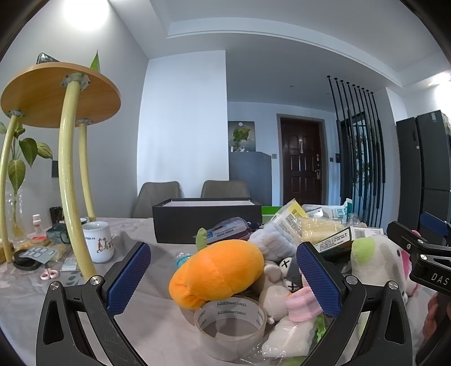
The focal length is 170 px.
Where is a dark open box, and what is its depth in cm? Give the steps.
Pixel: (207, 222)
Edges: (153, 221), (261, 219)
Apparent span = √((261 - 153)² + (221 - 219)²) = 108 px
Physical span ≈ 31.7 cm
Depth = focal length × physical span / apparent span = 170 × 31.7 / 108 = 49.9 cm
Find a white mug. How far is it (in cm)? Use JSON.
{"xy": [99, 243], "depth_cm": 30.6}
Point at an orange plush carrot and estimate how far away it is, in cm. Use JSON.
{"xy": [217, 271], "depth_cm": 17.0}
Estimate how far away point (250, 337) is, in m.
0.121
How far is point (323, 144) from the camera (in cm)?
294.6
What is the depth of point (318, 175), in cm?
309.6
